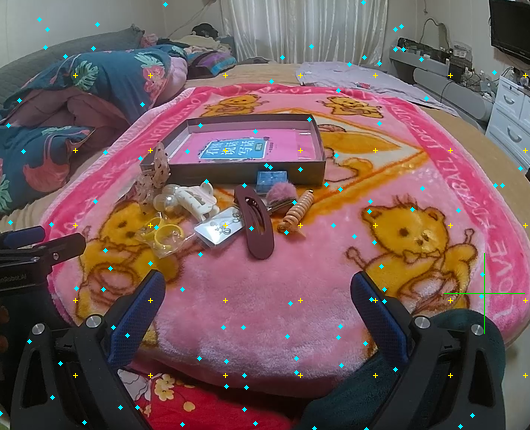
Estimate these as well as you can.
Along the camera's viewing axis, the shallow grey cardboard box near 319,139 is 38.2 centimetres out.
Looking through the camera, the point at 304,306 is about 20.8 centimetres away.
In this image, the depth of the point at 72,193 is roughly 36.4 centimetres.
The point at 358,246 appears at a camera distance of 24.8 centimetres.
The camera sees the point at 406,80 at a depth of 207.6 centimetres.
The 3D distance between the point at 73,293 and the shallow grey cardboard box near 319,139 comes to 47.0 centimetres.
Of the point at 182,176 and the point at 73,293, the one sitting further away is the point at 182,176.
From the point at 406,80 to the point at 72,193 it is 320.4 centimetres.
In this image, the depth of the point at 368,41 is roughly 203.0 centimetres.
